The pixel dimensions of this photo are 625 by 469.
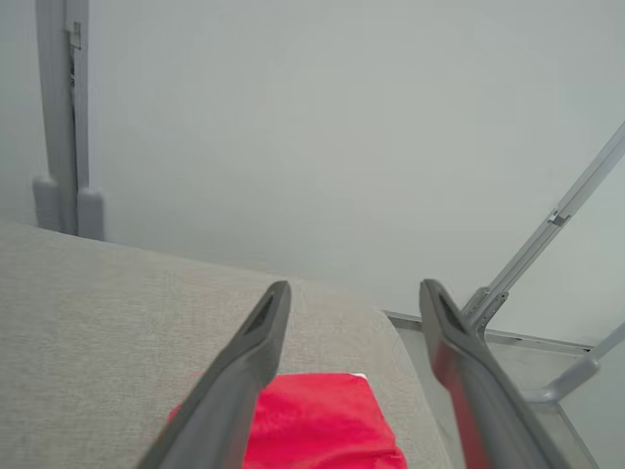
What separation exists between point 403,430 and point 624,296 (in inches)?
44.74

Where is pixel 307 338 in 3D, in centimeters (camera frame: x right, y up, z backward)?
(-0.5, -11.0, -34.3)

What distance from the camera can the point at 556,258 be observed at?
81.0 cm

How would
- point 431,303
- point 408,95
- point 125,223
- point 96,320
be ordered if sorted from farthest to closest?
1. point 125,223
2. point 408,95
3. point 96,320
4. point 431,303

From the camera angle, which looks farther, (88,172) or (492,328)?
(492,328)

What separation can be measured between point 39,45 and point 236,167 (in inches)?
12.60

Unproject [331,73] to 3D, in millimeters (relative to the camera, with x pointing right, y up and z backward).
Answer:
(30, 262, -524)

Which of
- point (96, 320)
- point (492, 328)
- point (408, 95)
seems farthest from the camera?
point (492, 328)

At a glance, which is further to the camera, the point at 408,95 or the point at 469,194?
the point at 469,194

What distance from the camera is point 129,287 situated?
0.326 metres

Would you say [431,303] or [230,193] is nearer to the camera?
[431,303]

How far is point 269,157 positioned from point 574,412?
0.953 m

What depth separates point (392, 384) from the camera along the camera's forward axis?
330mm

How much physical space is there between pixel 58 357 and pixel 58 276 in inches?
3.75

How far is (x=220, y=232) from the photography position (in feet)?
2.255

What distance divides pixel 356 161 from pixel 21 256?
48.9cm

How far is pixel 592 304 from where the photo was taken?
0.940 meters

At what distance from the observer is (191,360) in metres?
0.277

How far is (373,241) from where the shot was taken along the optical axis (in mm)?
733

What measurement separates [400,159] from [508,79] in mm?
238

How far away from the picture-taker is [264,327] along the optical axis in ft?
0.274

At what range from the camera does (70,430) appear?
0.209 metres

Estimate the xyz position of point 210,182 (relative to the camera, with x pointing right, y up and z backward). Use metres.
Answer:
(-0.188, 0.097, -0.621)
